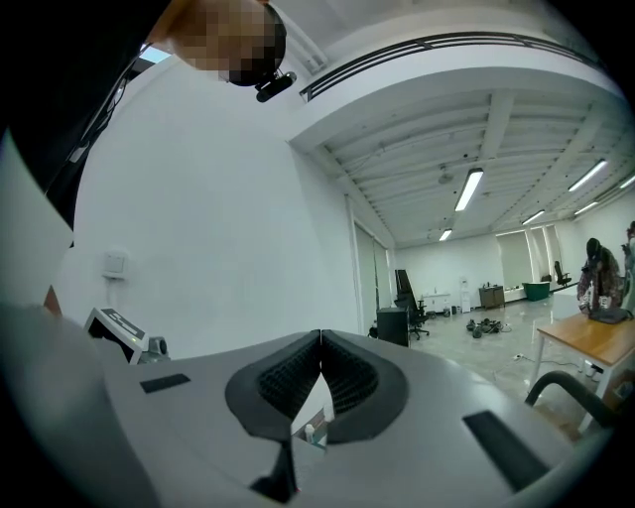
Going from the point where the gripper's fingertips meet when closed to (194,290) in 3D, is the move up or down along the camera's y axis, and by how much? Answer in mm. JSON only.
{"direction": "down", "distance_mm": 76}

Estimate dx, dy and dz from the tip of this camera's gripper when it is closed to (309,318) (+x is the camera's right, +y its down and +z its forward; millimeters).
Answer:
(-84, 384, 912)

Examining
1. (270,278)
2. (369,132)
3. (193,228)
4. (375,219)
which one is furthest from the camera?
(375,219)

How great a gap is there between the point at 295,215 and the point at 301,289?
52.6 cm

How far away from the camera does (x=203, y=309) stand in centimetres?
49.6

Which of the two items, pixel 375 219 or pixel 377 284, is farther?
pixel 377 284

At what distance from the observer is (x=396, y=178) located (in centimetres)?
191.5

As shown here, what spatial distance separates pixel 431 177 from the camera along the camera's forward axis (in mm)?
1804

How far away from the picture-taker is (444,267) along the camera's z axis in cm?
418.1

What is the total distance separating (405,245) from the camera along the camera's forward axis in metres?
4.944

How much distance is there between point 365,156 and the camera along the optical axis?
1548 millimetres

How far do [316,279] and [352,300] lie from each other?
74.1cm

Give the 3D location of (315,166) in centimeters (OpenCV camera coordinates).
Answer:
(-7.1, -95.7, 142.3)

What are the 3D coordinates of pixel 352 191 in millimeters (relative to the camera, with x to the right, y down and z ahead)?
(457, -971, 2085)

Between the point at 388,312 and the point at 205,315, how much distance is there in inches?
77.13

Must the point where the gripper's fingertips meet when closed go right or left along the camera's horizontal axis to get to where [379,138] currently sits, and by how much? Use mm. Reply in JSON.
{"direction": "right", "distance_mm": 621}

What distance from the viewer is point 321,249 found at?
4.252 feet

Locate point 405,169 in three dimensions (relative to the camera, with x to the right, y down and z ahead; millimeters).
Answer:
(1139, -1209, 1716)

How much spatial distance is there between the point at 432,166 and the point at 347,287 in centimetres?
199.5

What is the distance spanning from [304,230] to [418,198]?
2.515m

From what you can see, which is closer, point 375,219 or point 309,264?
point 309,264

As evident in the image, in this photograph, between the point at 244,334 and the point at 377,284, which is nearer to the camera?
the point at 244,334

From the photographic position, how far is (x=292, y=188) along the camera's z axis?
1.073 meters

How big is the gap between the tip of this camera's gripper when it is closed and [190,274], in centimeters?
62.8

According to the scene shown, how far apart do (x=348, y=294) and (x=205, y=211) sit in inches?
57.94

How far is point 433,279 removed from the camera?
4.335m

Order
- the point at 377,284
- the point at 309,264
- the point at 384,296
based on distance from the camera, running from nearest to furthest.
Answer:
the point at 309,264
the point at 377,284
the point at 384,296
